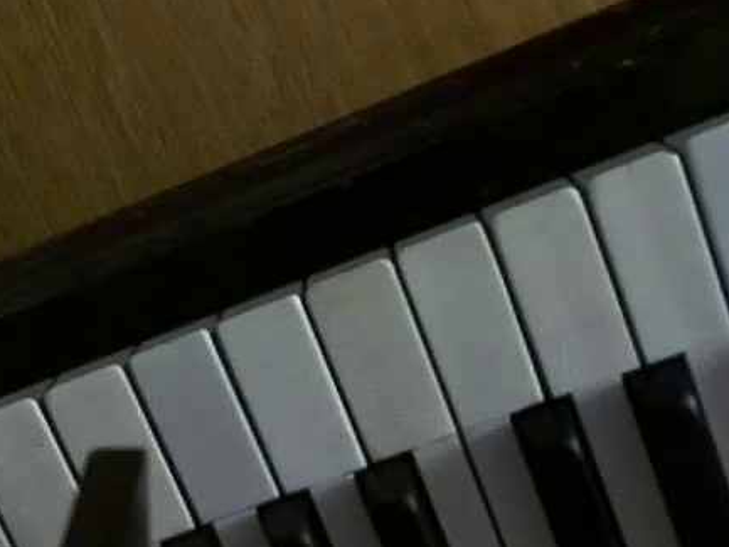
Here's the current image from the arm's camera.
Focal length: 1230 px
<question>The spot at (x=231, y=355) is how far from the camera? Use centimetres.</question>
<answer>Roughly 30.1cm from the viewpoint.</answer>
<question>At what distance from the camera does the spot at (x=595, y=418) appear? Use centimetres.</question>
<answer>Maybe 30.7cm.</answer>
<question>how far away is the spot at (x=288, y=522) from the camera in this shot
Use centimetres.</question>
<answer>Roughly 30.7cm.</answer>
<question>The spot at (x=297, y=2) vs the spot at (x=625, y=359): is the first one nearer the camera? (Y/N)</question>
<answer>N.</answer>
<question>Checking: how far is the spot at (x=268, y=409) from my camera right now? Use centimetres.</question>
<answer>Maybe 30.5cm.</answer>
